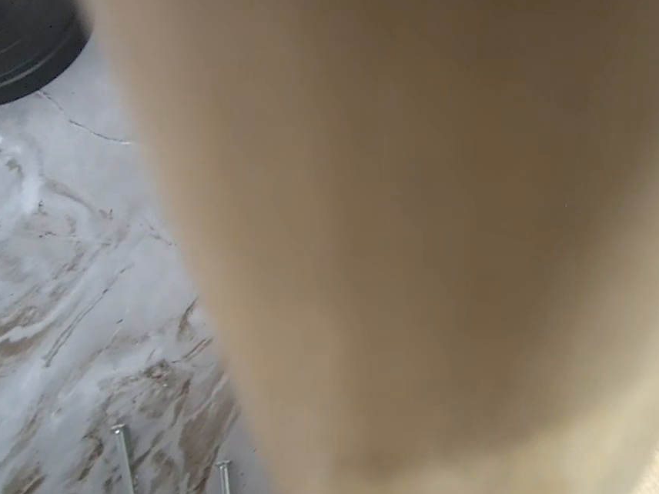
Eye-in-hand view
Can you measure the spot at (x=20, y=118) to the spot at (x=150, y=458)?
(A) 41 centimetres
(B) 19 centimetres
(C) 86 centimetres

(B)

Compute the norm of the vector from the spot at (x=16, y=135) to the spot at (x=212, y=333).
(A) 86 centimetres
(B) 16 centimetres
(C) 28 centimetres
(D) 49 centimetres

(B)

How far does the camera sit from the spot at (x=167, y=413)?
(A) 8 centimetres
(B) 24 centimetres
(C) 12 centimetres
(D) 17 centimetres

(B)

